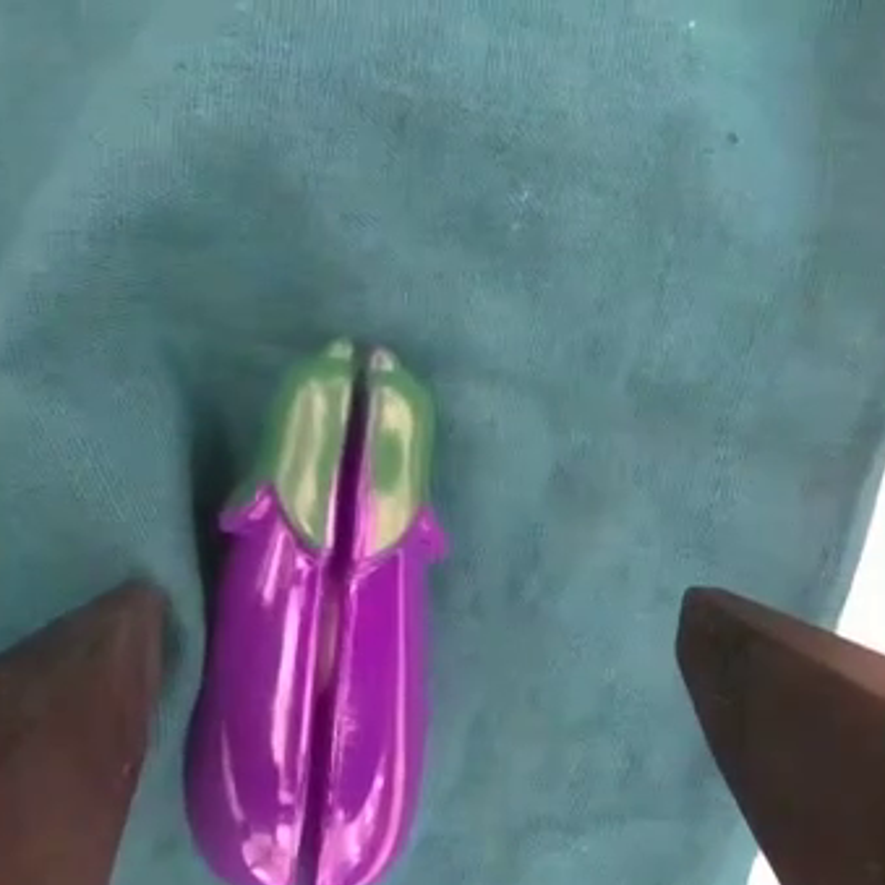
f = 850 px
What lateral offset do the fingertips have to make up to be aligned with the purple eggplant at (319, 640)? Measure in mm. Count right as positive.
-12
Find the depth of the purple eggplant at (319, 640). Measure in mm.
106
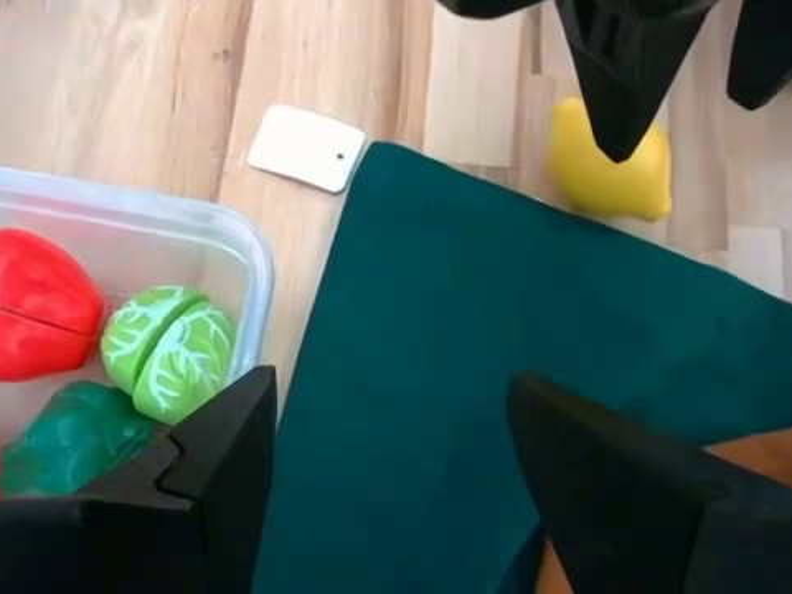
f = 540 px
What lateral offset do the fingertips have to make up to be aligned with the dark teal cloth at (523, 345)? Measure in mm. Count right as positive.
68
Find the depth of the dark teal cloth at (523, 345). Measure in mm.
226
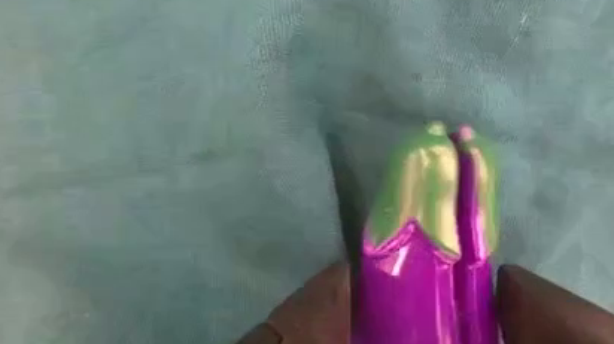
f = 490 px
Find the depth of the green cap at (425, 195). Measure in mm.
98
